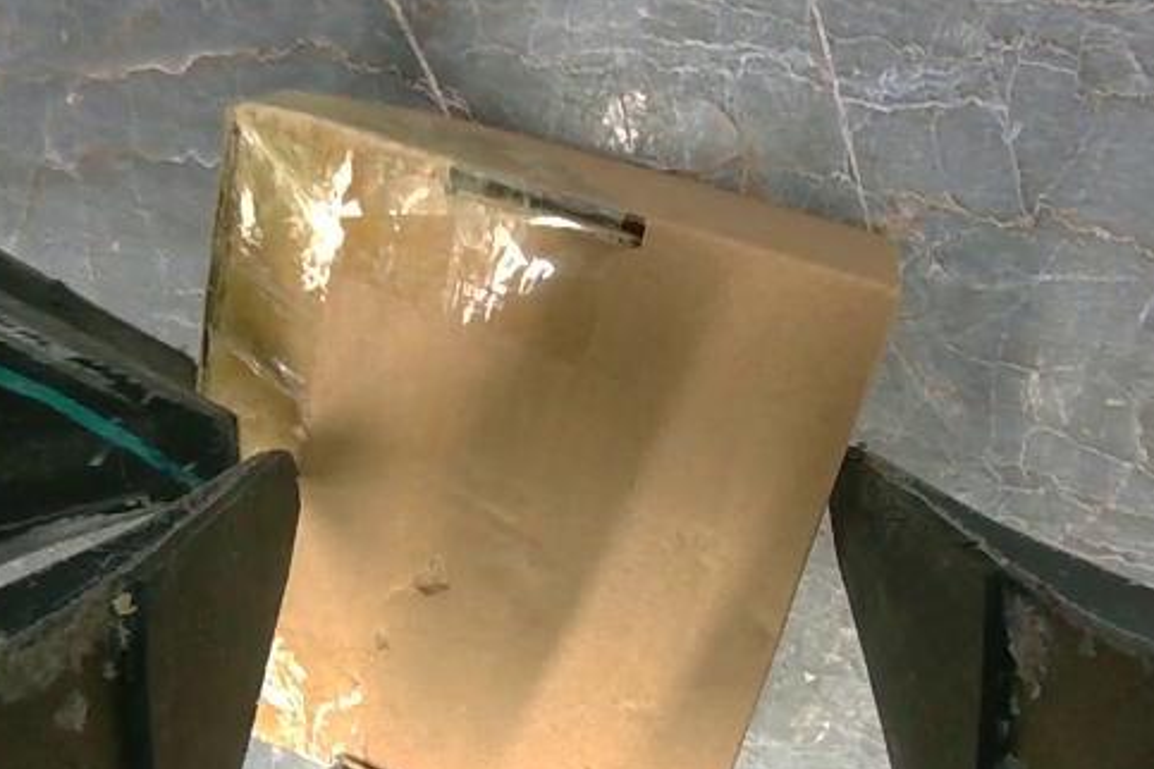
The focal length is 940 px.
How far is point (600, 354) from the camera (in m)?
0.133
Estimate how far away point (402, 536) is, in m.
0.148
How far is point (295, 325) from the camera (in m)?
0.147
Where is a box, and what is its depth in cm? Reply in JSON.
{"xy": [562, 378], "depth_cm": 13.6}
